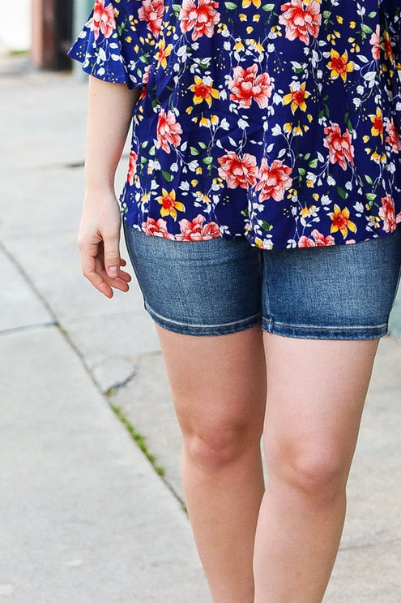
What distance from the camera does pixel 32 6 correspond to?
8.23m

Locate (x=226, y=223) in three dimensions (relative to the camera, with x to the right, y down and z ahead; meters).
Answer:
(0.04, -0.12, 2.31)

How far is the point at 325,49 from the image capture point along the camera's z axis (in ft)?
7.33

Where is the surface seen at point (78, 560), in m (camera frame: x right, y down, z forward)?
(-0.27, 0.57, 3.47)

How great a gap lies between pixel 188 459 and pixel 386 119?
656 millimetres

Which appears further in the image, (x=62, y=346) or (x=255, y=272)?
(x=62, y=346)

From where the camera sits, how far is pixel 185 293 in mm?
2369

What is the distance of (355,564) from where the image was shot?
11.1 feet

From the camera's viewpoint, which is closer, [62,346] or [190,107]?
[190,107]

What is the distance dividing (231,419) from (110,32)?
0.64 m

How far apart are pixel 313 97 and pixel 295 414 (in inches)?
18.8

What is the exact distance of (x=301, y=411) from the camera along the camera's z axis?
2.34 m

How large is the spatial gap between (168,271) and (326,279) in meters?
0.25

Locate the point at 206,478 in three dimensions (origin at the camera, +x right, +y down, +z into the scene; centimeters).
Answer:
(1, 29, 255)

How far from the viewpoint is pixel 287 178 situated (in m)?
2.25

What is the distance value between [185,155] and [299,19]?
27 centimetres

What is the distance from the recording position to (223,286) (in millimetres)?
2358

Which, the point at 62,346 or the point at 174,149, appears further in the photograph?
the point at 62,346

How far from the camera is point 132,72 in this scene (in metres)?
2.36

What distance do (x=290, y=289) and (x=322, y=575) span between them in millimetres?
488

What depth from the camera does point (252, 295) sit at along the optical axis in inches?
94.4
